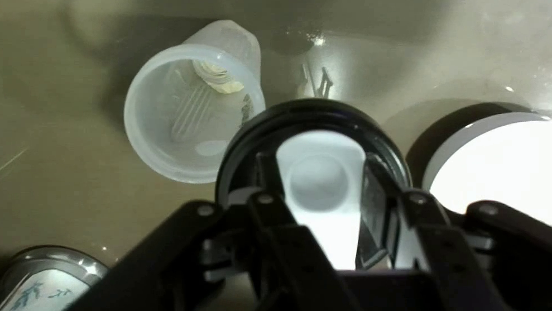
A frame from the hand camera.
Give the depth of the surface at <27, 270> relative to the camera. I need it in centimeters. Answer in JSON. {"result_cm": 53.4}
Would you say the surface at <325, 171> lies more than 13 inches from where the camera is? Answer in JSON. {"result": false}
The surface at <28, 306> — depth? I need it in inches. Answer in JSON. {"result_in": 18.9}
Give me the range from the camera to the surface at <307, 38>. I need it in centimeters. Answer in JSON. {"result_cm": 41.6}
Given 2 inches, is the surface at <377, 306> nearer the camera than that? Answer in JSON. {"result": false}
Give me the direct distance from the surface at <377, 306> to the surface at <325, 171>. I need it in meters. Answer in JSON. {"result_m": 0.089}
